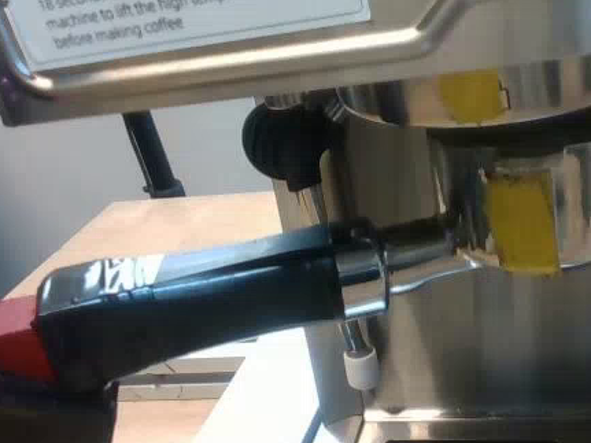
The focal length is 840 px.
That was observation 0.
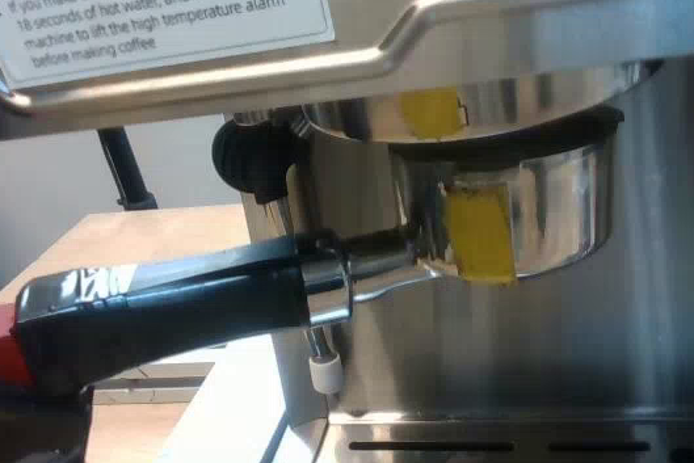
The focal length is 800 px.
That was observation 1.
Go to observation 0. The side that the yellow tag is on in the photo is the right.
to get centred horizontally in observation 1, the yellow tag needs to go left.
